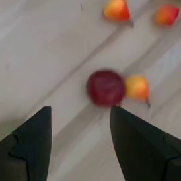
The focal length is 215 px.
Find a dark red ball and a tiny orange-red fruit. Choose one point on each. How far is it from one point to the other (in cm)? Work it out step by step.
Dark red ball: at (105, 88), depth ≈ 24.9 cm
Tiny orange-red fruit: at (137, 88), depth ≈ 27.0 cm
Difference across the image ≈ 4.5 cm
Depth difference = 27.0 - 24.9 = 2.1 cm
Straight-line distance = sqrt(difference across the image^2 + depth difference^2) = sqrt(4.5^2 + 2.1^2) = 5.0 cm
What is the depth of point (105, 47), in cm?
29.3
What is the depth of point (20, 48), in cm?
29.1
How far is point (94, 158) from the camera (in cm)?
28.3
